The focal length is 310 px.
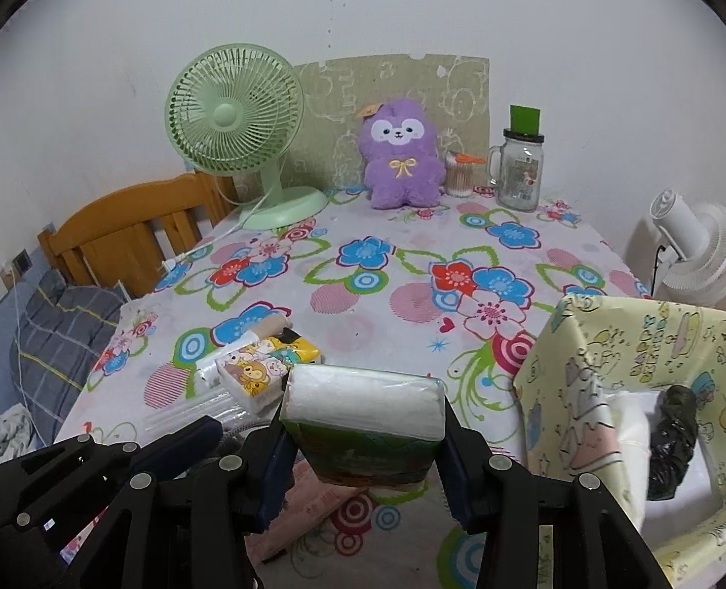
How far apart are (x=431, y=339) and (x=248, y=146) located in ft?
1.233

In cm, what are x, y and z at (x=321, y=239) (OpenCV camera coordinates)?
(-6.1, -8.3, 45.7)

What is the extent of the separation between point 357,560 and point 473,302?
0.254 meters

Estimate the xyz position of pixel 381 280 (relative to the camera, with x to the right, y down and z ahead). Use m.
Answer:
(0.021, -0.016, 0.353)

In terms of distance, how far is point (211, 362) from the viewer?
252 mm

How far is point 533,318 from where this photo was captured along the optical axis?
0.280 m

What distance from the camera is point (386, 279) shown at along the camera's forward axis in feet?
1.170

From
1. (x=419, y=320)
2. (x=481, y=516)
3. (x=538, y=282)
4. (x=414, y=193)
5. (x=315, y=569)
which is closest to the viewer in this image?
(x=481, y=516)

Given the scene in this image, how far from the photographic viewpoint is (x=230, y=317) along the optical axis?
0.332m

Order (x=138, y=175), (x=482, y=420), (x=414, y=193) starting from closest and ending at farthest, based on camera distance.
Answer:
1. (x=482, y=420)
2. (x=414, y=193)
3. (x=138, y=175)

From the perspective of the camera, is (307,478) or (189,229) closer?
(307,478)

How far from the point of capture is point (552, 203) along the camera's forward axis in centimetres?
52.9

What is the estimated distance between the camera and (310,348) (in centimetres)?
25.0

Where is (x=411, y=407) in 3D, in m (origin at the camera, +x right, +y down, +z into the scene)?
(0.015, 0.035, 0.092)

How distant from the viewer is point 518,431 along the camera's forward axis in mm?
188

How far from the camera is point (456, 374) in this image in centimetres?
23.9

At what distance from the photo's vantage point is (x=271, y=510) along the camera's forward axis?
0.220 ft

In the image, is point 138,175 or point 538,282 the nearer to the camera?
point 538,282

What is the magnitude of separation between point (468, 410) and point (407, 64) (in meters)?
0.603

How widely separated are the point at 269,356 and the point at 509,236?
0.368 m

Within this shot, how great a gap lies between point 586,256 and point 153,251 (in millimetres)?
1011

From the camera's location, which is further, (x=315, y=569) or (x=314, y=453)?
(x=315, y=569)

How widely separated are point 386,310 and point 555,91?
60.2cm
